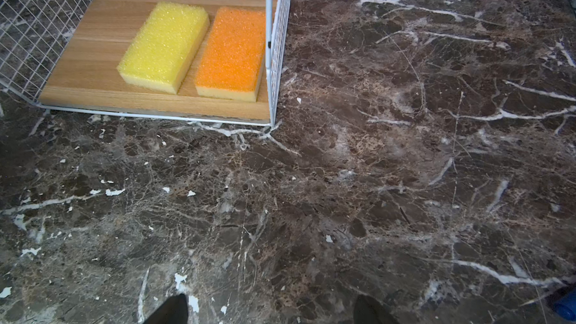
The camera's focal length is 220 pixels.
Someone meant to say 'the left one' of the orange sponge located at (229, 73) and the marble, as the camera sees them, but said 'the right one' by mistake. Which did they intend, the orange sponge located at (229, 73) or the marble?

the orange sponge

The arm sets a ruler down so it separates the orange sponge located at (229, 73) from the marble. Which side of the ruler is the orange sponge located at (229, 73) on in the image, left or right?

left

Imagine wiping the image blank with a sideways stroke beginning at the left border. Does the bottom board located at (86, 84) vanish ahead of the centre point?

yes

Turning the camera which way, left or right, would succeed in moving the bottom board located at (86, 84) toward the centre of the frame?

left

